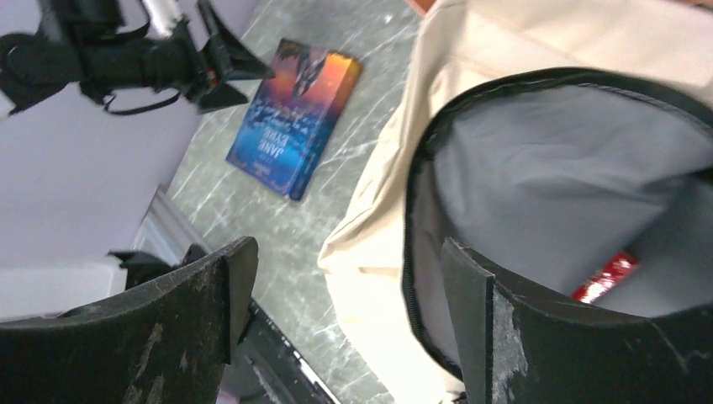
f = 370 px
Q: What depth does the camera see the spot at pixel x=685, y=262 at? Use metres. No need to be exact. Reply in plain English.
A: Along the camera's viewing axis, the spot at pixel x=685, y=262 is 0.22 metres out.
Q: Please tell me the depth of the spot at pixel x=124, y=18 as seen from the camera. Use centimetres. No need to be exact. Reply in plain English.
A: Measured from the camera, the spot at pixel x=124, y=18 is 40 centimetres away.
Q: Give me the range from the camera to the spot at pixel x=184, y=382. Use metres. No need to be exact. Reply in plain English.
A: In this image, the depth of the spot at pixel x=184, y=382 is roughly 0.09 metres.
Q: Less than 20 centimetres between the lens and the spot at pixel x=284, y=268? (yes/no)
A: no
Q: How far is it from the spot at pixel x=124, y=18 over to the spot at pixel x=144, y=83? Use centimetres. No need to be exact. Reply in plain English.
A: The Euclidean distance from the spot at pixel x=124, y=18 to the spot at pixel x=144, y=83 measures 7 centimetres.
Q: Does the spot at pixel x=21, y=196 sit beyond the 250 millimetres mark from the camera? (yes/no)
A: yes
